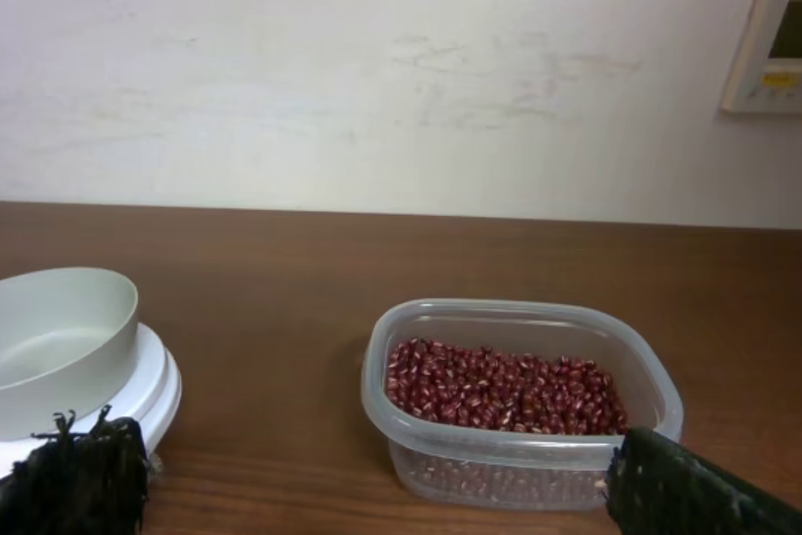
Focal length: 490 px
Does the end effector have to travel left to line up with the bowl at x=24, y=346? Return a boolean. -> True
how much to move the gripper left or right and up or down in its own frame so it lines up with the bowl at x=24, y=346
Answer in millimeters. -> Left: 239 millimeters, then down: 108 millimeters.
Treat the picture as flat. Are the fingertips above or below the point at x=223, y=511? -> Above.
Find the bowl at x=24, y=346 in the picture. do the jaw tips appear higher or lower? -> Lower.
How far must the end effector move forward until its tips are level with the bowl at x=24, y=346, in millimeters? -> 194 millimeters.
